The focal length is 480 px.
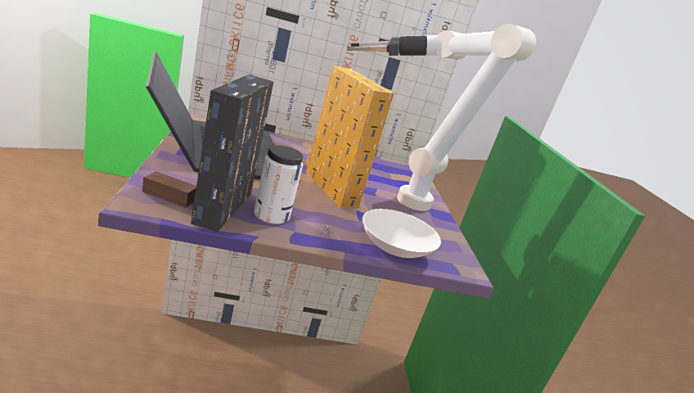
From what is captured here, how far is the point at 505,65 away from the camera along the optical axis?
41.64 inches

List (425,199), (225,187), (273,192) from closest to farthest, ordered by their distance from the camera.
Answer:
1. (225,187)
2. (273,192)
3. (425,199)

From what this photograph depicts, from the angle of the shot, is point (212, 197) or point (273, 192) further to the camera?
point (273, 192)

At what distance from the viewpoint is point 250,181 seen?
104.2 centimetres

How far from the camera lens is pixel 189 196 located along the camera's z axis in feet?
3.14

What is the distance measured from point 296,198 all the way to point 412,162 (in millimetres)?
321

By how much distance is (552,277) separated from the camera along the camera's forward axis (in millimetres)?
1150

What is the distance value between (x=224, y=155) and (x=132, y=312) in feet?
4.22

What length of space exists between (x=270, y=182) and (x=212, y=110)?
195 mm

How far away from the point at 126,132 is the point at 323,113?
6.187 ft

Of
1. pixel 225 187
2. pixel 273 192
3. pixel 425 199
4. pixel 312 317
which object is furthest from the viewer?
pixel 312 317

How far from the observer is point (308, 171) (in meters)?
1.28

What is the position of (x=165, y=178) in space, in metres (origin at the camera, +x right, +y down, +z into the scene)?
(-0.372, -0.038, 0.977)

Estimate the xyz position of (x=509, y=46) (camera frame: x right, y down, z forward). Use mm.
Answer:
(350, -323, 1023)

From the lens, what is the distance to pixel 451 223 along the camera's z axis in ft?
4.08

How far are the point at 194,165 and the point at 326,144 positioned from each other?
12.70 inches

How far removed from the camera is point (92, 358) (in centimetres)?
161.2

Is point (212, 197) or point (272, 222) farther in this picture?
point (272, 222)

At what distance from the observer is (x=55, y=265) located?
1.97 m

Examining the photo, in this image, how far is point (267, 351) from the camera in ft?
6.06

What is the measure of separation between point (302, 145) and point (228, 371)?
34.28 inches

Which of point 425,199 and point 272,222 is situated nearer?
point 272,222

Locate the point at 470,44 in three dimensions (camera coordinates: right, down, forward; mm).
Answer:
(307, -379, 1186)
